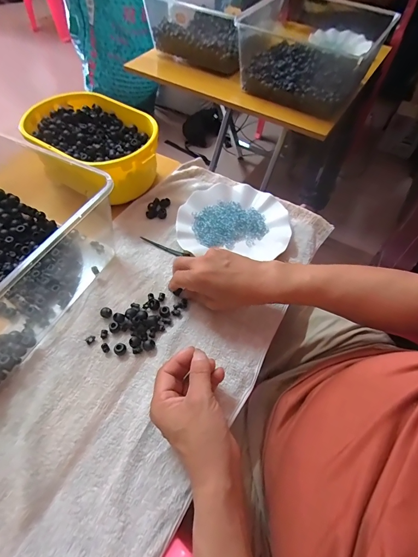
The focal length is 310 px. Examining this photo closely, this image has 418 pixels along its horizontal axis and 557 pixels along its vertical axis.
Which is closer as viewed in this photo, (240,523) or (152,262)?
(240,523)

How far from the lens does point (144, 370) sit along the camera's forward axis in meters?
0.395

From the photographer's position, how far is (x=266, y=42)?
74.0cm

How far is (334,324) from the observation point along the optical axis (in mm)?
473

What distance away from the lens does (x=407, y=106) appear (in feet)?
4.577

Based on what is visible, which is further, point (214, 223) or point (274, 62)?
point (274, 62)

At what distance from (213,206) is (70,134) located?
27.8 centimetres

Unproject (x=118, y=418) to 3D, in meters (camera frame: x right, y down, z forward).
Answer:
(-0.106, 0.165, 0.364)

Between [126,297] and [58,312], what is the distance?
0.307 ft

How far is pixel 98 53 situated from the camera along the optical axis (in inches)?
49.14

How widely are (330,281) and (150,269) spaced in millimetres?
259

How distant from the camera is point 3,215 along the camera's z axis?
19.39 inches

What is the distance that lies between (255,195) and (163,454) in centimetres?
42.5

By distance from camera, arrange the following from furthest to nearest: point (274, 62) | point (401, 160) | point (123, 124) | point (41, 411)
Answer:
point (401, 160), point (274, 62), point (123, 124), point (41, 411)

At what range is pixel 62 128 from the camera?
53.7 cm

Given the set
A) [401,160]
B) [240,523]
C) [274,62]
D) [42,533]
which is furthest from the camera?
[401,160]

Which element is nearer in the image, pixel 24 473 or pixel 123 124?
pixel 24 473

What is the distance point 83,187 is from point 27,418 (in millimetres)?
359

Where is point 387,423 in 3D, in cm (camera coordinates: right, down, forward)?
(15.1, 12.3, 26.2)

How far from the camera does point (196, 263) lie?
1.279 ft

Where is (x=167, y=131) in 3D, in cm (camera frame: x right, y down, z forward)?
(-20.4, -72.4, 152.6)

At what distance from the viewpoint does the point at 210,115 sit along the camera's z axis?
1.548 metres

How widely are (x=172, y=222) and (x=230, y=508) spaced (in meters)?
0.406
